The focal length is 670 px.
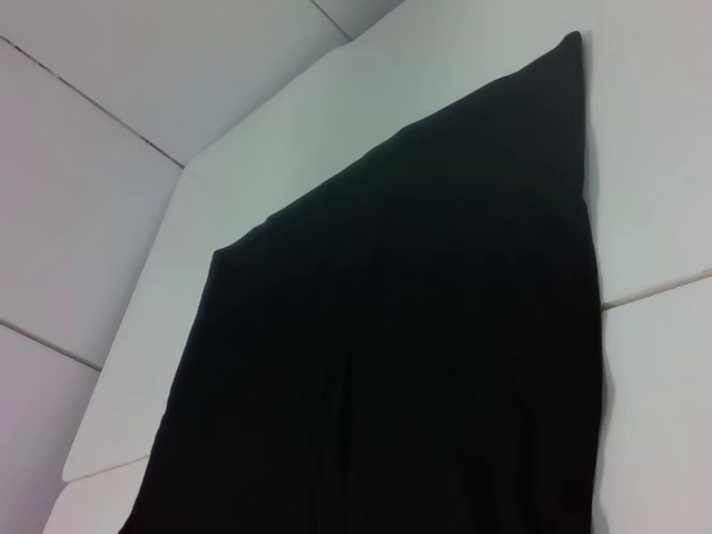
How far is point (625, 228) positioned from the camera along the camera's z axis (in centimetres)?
43.8

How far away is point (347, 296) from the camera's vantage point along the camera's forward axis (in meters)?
0.623

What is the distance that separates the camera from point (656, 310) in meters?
0.389

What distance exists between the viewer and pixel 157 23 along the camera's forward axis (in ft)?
3.512

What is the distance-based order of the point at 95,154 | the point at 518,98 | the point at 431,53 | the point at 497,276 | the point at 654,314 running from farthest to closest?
the point at 95,154
the point at 431,53
the point at 518,98
the point at 497,276
the point at 654,314

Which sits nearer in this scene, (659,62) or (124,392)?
(659,62)

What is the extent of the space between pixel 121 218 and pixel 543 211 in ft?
2.870

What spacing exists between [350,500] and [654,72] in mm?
379

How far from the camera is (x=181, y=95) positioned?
117.6 cm

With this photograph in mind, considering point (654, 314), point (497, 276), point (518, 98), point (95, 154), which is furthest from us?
point (95, 154)

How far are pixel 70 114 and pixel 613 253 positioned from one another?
1.011m

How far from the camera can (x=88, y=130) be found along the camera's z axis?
117.3 centimetres

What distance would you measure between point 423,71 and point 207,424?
1.488 feet

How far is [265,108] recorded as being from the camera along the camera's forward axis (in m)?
1.132

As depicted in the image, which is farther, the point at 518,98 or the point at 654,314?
the point at 518,98

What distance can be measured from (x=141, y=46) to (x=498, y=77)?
2.274 feet

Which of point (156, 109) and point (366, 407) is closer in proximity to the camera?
point (366, 407)

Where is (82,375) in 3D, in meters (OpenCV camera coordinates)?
(-0.433, 0.166, 1.049)

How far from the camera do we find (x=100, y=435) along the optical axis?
0.901 metres

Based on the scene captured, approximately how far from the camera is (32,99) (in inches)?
43.88

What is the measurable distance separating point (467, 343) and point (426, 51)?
1.455ft

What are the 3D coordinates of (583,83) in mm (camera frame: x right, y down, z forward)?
(177, -148, 546)

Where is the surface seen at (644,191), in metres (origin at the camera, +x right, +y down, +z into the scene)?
(0.183, -0.050, 0.443)
